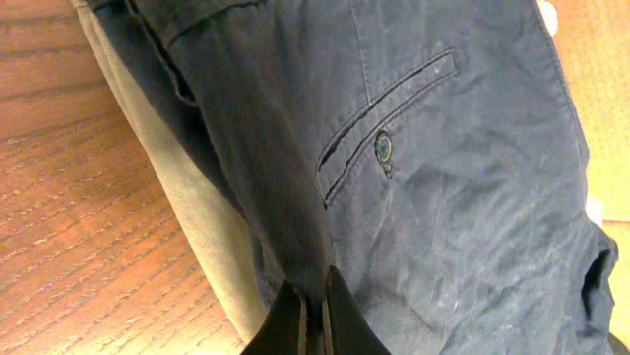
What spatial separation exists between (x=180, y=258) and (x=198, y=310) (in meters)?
0.03

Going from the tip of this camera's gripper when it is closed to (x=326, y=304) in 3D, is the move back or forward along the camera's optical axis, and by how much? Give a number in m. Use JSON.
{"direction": "back", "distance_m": 0.022}

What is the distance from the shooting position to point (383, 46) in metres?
0.18

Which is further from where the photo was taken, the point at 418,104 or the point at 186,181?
the point at 418,104

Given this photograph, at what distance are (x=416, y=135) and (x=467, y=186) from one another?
51 millimetres

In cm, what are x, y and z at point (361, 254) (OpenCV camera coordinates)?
(2.7, 4.2, 17.2)

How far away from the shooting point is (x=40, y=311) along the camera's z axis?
12.5 centimetres

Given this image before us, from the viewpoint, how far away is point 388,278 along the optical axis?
181mm

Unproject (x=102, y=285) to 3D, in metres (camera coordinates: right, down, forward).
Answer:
(-0.089, 0.047, 0.135)

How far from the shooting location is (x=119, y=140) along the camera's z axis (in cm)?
13.8

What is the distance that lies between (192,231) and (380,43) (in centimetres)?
13.9

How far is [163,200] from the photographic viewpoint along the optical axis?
146 millimetres

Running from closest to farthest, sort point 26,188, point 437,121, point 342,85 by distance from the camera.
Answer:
point 26,188 → point 342,85 → point 437,121

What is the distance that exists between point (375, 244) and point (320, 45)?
0.359 ft

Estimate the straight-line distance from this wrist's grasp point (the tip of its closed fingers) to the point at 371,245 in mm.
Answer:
87

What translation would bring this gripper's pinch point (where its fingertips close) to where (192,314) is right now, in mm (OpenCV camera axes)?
(-57, 31, 57)

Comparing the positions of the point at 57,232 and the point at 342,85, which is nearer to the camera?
the point at 57,232

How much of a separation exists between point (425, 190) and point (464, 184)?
31mm

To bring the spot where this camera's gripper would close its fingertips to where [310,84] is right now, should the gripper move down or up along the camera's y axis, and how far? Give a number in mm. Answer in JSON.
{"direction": "up", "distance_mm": 81}

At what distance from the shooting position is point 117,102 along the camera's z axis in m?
0.14

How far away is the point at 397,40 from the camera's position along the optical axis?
0.592 feet

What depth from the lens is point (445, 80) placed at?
19.5 cm

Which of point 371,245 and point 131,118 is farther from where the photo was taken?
point 371,245

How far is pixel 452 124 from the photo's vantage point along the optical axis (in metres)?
0.20

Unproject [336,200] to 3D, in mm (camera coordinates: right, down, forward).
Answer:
(12, 13, 165)

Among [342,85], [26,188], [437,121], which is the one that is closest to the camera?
[26,188]
